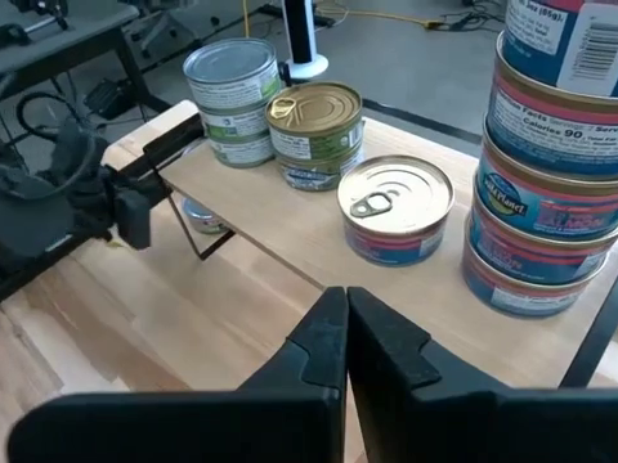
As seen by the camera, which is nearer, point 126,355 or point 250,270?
point 126,355

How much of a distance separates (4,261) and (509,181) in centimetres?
59.6

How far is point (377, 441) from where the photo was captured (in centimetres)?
7.5

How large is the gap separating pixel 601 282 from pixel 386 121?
2.02 metres

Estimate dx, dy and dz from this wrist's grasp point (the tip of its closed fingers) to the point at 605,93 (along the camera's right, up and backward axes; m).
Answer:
(0.096, 0.069, -0.040)

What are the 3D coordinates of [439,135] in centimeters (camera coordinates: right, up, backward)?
(64.8, 47.5, -206.3)

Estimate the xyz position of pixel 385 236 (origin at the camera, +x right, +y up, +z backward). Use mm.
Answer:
(54, -3, -294)

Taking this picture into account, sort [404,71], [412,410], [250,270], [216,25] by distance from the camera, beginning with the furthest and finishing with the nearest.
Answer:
1. [216,25]
2. [404,71]
3. [250,270]
4. [412,410]

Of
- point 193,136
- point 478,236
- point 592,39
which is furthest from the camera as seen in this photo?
point 193,136

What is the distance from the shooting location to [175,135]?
0.72m

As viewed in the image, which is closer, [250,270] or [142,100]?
[250,270]

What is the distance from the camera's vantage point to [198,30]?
3.34 m

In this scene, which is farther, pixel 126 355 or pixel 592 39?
pixel 126 355

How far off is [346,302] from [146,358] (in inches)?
16.92

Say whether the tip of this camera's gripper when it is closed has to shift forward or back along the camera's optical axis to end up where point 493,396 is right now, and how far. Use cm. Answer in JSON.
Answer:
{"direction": "back", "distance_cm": 7.3}

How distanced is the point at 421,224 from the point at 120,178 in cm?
33.4

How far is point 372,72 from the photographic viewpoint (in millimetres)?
2590

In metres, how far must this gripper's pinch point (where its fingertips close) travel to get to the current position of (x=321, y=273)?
0.22

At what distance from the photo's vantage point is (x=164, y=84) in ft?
9.41

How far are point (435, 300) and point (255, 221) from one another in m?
0.17

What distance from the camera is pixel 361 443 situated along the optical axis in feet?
1.22

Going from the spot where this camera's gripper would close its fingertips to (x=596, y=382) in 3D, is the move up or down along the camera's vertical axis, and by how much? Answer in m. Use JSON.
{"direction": "down", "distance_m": 0.122}

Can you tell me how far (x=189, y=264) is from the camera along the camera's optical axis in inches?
21.44

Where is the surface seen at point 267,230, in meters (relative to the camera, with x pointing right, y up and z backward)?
(-0.036, 0.000, -0.365)

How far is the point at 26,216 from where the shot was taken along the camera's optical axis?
33.4 centimetres

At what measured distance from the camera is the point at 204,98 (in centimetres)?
36.8

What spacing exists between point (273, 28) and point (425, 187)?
3274mm
